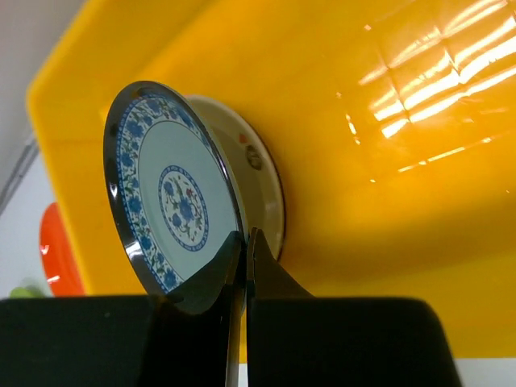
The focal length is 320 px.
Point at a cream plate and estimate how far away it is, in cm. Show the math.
Pixel: (263, 189)
Opposite edges: (216, 100), (282, 246)
Size in the image = √((282 − 216)² + (246 − 100)²) = 160 px
Actual size ≈ 10.2 cm
Distance from the camera = focal length × actual size ÷ size in the image = 320 × 10.2 ÷ 160 = 20.4 cm
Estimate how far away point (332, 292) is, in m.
0.206
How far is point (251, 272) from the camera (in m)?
0.093
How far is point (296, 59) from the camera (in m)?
0.197
